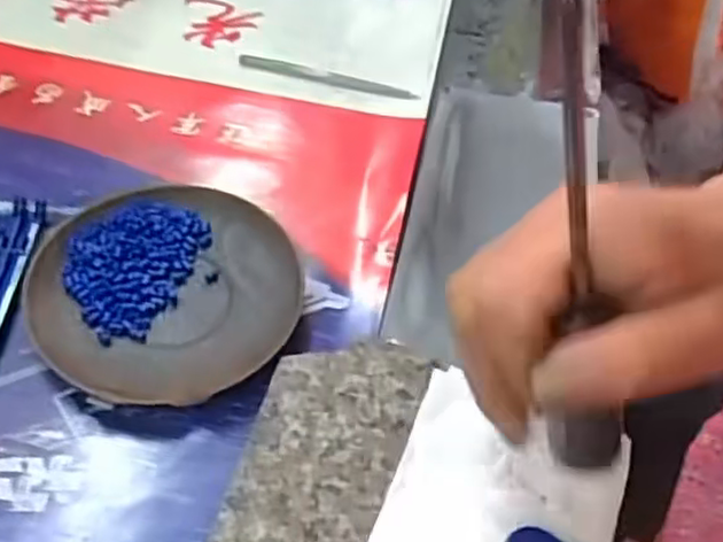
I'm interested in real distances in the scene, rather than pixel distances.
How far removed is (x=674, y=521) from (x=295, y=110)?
295 millimetres

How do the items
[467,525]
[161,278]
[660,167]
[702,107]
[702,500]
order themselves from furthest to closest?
[660,167], [702,107], [702,500], [161,278], [467,525]

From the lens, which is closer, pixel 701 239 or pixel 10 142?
pixel 701 239

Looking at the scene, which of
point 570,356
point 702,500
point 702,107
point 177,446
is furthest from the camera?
point 702,107

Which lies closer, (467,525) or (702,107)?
(467,525)

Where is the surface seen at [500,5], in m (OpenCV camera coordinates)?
(0.097, -0.185, 0.535)

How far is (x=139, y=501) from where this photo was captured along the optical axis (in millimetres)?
287

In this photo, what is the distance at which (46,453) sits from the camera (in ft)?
0.973

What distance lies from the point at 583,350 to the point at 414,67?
30.0 centimetres

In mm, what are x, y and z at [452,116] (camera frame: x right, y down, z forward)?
(52, -88, 440)

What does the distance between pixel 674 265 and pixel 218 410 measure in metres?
0.186

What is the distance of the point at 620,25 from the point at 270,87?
989 mm

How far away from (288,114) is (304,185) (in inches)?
2.23

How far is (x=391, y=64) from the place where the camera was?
0.467 m

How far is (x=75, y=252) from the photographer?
34.3 cm

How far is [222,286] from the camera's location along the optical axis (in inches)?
13.69

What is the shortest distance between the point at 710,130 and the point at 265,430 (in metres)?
1.168

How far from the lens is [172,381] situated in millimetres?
307

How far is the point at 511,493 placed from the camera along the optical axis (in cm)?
27.6

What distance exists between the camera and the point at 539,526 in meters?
0.270

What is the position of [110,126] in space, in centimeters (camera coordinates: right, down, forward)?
(-13.6, -7.8, 41.8)

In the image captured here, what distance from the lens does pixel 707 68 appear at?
43.24 inches

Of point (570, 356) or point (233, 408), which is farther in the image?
point (233, 408)
